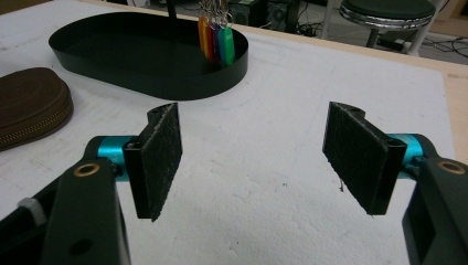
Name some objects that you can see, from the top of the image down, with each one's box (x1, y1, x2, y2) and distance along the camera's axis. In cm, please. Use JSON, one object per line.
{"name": "black oval tray", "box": [49, 12, 248, 100], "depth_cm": 36.3}
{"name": "brown leather case", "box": [0, 67, 73, 151], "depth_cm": 22.9}

